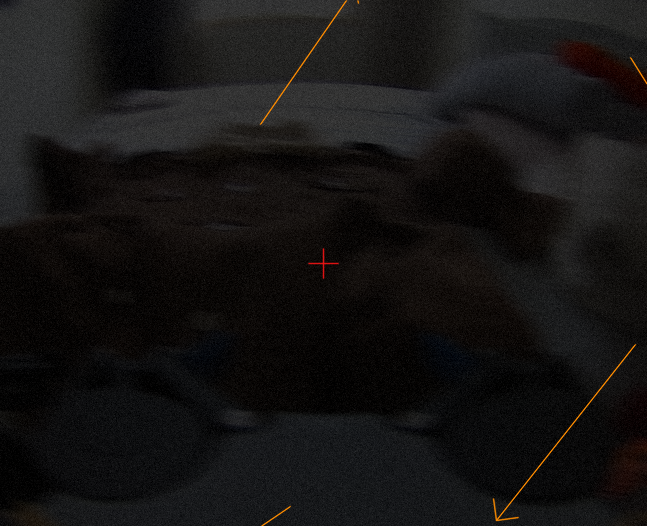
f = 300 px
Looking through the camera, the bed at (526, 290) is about 31.5 centimetres away.
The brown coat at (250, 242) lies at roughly 23.4 centimetres from the camera.
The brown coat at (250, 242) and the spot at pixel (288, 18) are 257.0 centimetres apart.
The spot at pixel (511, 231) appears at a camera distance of 37.5 centimetres.
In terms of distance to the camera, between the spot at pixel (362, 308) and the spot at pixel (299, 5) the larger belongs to the spot at pixel (299, 5).
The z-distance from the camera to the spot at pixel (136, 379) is 7.2 centimetres.
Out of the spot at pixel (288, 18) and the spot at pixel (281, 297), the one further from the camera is the spot at pixel (288, 18).
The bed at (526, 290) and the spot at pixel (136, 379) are 39.0 centimetres apart.
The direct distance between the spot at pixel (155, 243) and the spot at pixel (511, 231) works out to 44.2 centimetres.
